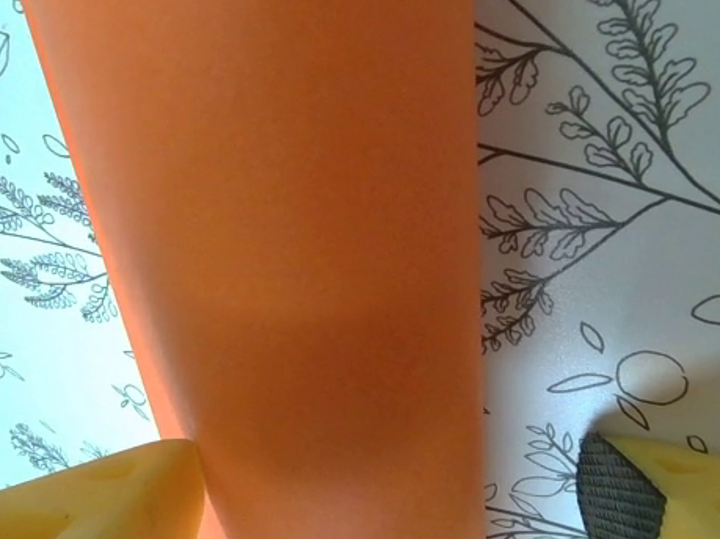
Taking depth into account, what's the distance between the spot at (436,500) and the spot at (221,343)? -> 4.3 cm
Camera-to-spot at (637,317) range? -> 7.8 cm
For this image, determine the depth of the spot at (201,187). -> 7.9 cm
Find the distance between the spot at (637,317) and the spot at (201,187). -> 5.9 cm
